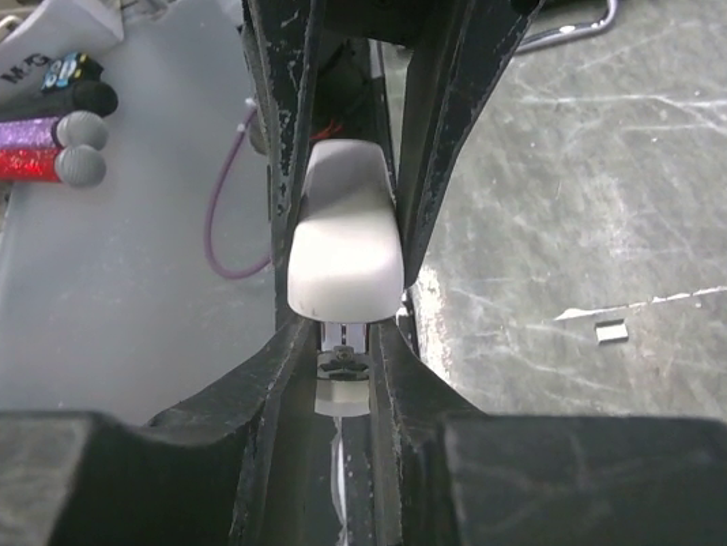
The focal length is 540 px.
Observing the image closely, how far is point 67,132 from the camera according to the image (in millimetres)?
603

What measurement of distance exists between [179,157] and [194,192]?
5.8cm

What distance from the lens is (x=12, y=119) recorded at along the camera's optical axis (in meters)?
0.675

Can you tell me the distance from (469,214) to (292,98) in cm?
33.3

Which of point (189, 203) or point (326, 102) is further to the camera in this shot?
point (189, 203)

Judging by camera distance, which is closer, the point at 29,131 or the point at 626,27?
the point at 626,27

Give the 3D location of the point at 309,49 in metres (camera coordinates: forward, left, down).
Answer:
(0.116, 0.012, -0.049)

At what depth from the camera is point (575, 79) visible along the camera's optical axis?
447 mm

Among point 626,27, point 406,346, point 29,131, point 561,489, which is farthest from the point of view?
point 29,131

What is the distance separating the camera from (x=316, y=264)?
127 mm

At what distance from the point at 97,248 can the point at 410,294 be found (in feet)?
1.185

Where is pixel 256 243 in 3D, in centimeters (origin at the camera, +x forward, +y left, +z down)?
(50.0, 10.0, -2.8)

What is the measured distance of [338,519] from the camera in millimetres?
384

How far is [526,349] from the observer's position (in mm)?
384

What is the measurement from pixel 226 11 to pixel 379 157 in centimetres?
29.9

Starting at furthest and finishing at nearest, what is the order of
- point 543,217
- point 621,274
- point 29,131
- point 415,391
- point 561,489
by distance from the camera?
point 29,131 > point 543,217 > point 621,274 > point 415,391 > point 561,489

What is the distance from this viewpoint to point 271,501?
0.072 metres

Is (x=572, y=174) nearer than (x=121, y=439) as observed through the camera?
No

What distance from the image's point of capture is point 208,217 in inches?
20.87

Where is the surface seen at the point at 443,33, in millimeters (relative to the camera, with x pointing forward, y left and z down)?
(124, -19, -56)

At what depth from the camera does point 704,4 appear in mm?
428

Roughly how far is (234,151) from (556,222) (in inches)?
12.87

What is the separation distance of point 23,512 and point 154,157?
62.2 centimetres
